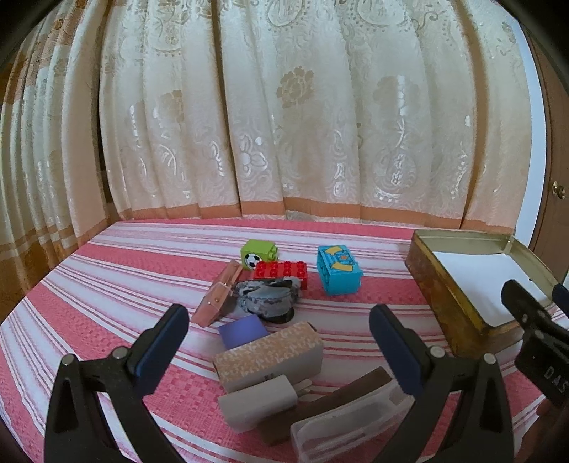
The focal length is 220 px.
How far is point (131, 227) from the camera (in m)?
0.451
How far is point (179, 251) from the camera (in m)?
0.345
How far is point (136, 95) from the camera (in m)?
0.322
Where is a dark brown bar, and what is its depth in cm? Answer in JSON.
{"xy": [327, 402], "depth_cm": 11.0}
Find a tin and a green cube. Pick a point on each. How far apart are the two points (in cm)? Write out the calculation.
Tin: pixel (444, 303), depth ≈ 17.7 cm
Green cube: pixel (259, 251), depth ≈ 27.8 cm
Offset across the image ≈ 20.9 cm
Depth offset = 27.8 - 17.7 = 10.1 cm
Distance = √(offset across the image² + depth offset²) = √(20.9² + 10.1²) = 23.2 cm
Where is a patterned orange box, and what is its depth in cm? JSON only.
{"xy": [269, 354], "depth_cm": 13.4}
